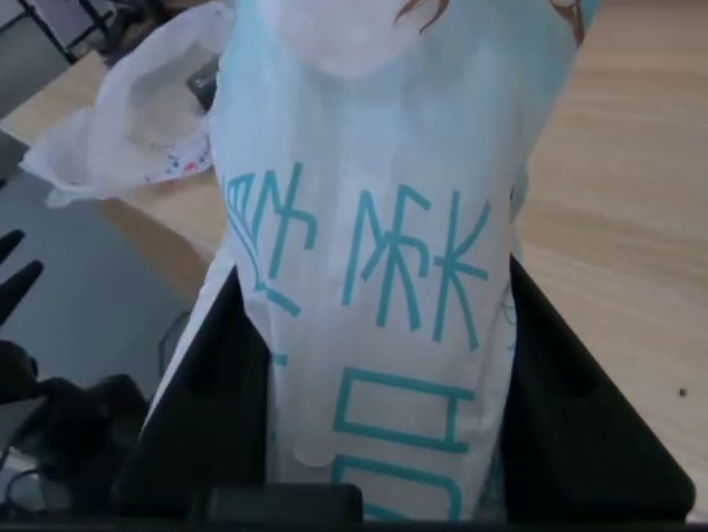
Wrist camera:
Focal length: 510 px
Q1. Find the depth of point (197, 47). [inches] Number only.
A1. 26.0

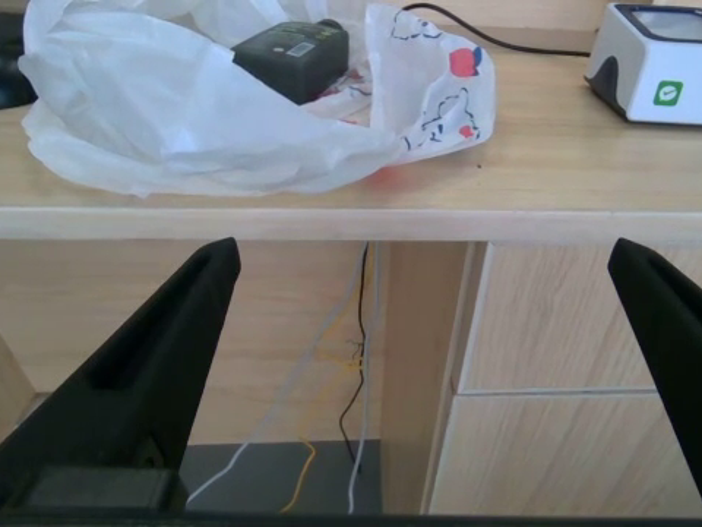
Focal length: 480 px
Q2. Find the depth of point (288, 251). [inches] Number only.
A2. 30.8

